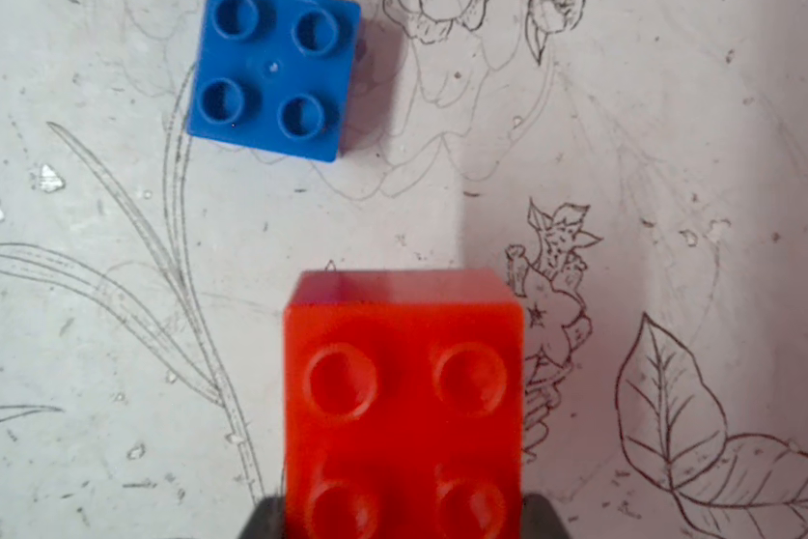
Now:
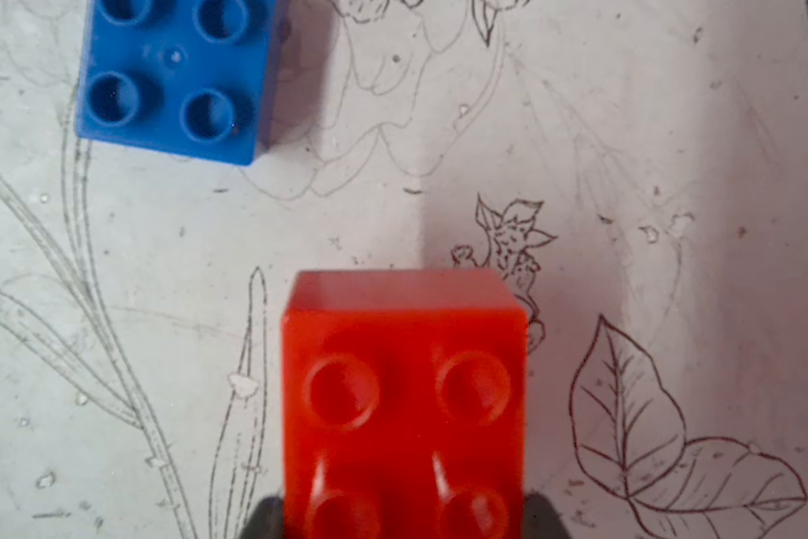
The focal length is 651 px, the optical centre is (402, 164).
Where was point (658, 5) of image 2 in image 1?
[693, 29]
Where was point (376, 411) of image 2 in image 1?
moved
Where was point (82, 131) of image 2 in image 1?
[192, 130]
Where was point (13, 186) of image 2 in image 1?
[122, 184]
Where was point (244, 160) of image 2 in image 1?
[328, 159]
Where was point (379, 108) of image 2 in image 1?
[442, 119]
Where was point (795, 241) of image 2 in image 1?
out of view
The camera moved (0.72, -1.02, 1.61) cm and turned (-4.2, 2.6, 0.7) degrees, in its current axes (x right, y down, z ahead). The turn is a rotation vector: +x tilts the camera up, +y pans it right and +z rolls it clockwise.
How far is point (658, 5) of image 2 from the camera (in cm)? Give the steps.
Same point in image 1: (693, 29)
Lens distortion: small, but non-square pixels can throw off triangulation
Depth by eye ~ 13.7 cm
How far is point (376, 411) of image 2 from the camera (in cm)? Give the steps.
Same point in image 1: it moved, so can't triangulate
Depth by eye ~ 8.1 cm
